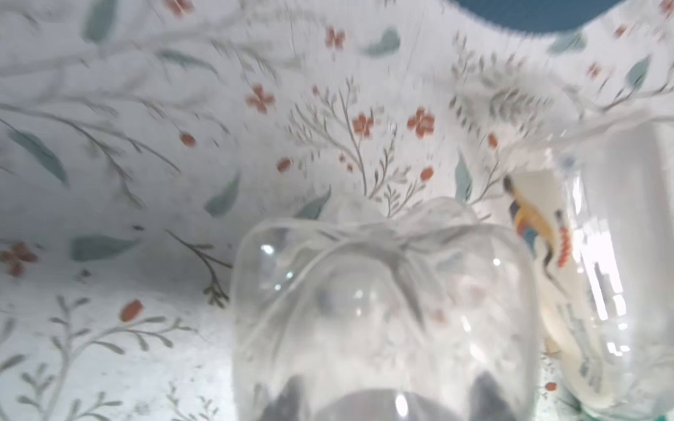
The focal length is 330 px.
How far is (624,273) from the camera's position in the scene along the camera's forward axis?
0.410 ft

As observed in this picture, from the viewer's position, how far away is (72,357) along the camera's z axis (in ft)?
0.588

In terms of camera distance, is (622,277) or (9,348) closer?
(622,277)

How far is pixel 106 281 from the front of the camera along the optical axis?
18.2 centimetres

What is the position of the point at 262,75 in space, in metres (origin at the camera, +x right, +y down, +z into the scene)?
(-0.039, -0.070, 0.191)

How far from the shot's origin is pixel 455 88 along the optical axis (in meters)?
0.199

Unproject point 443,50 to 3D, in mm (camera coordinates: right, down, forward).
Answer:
(68, -93, 199)

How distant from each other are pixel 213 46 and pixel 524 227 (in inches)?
7.38

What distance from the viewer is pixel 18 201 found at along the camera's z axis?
7.13 inches

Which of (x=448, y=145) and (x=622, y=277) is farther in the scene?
(x=448, y=145)

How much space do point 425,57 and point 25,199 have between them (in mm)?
219

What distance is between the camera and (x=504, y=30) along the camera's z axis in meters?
0.202

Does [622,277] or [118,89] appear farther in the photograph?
[118,89]

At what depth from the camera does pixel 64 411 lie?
0.178 meters

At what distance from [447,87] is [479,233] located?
0.087 m

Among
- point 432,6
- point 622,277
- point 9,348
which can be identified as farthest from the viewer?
point 432,6

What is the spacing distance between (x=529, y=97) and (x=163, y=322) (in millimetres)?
246

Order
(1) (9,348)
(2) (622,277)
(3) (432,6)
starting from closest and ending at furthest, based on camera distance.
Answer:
1. (2) (622,277)
2. (1) (9,348)
3. (3) (432,6)

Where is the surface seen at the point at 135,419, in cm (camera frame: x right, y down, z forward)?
(-9.7, 9.6, 18.0)

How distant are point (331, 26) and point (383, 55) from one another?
0.034 meters

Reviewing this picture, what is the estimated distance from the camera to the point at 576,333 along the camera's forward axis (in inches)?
5.70

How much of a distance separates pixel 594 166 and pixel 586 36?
0.144 m

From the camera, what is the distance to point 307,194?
0.190 metres
